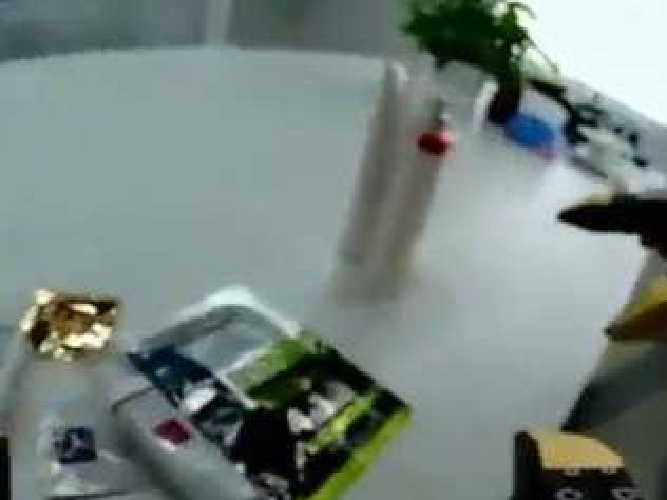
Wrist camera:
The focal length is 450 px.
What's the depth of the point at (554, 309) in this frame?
~0.419 m.
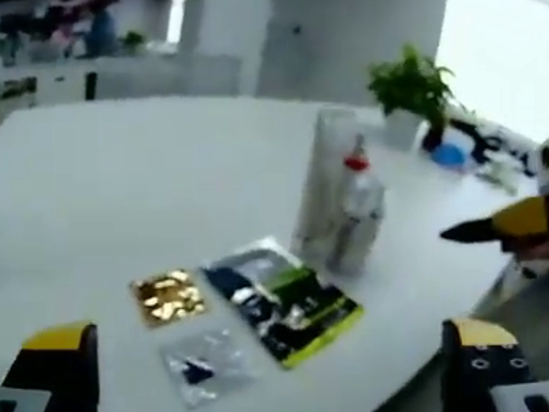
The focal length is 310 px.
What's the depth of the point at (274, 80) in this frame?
~3.386 m.
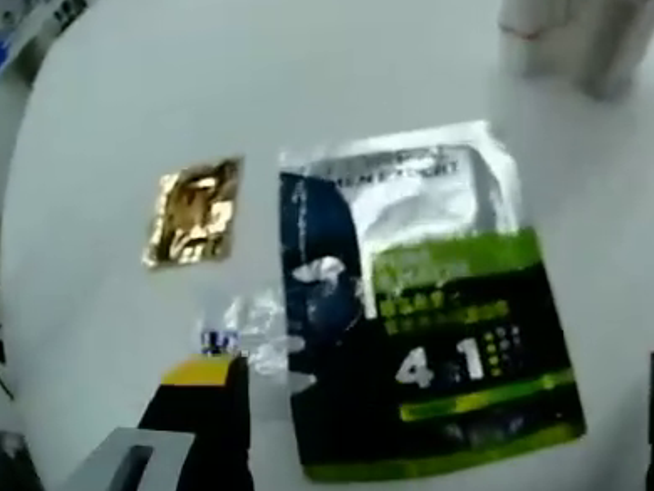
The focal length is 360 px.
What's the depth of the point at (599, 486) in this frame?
~0.090 m.
